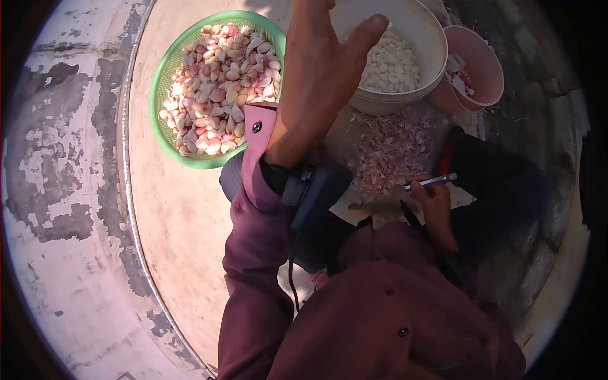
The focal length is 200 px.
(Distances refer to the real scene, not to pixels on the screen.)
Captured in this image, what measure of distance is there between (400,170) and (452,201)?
10.85 inches

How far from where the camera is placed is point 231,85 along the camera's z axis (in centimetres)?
34.3

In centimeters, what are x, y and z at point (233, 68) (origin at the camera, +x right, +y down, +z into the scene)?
(-13.6, -23.5, 34.3)

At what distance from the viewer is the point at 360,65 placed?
0.123m

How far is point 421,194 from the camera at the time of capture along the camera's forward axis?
0.986 ft

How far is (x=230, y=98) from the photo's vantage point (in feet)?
1.090

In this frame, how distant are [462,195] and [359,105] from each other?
52.8 cm

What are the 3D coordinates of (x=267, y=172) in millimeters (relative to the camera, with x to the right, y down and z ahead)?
(-26, -7, 163)

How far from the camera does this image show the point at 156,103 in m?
0.368

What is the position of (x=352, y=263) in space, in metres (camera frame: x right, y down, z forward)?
(0.101, 0.159, 0.339)

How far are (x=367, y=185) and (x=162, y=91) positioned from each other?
72.1 centimetres

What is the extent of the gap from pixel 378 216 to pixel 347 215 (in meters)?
0.121

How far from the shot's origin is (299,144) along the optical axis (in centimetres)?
15.2

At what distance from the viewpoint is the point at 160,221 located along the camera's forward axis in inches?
46.46

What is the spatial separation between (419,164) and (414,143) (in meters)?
0.081

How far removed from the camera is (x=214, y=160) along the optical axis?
36.3 centimetres

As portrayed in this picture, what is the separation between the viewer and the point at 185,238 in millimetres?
1098
